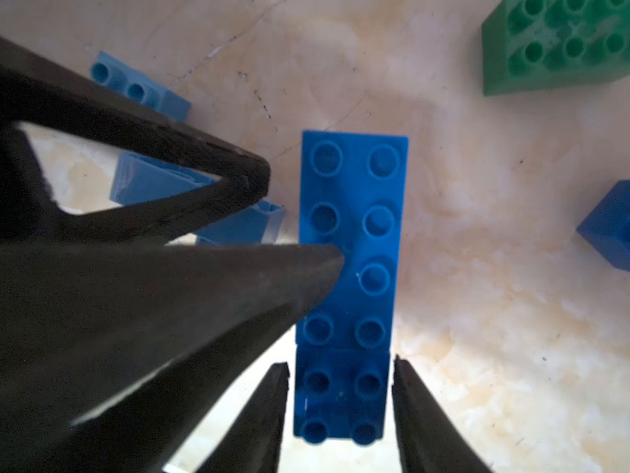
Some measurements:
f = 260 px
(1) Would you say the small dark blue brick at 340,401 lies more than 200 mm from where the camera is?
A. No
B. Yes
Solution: A
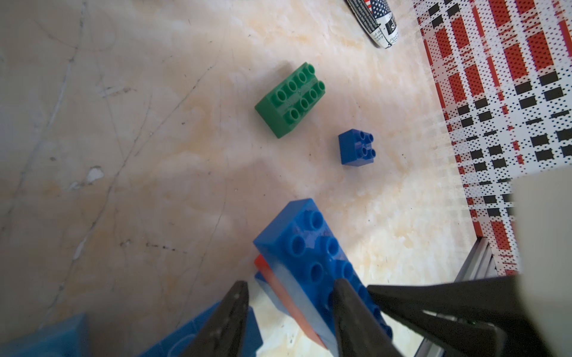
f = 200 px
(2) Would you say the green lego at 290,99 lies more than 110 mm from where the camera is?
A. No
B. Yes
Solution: B
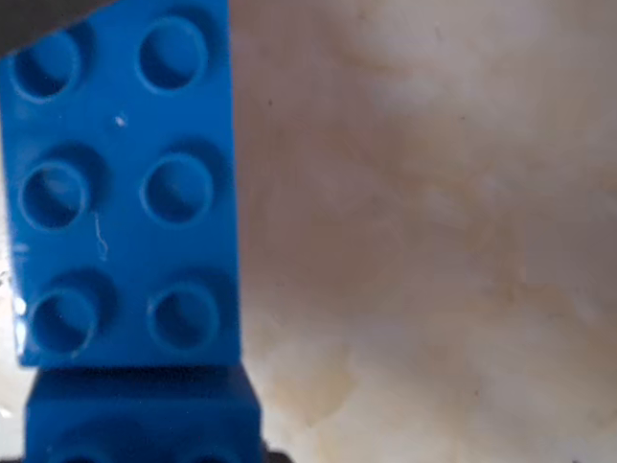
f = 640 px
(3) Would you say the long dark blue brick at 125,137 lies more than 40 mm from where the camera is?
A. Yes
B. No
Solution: A
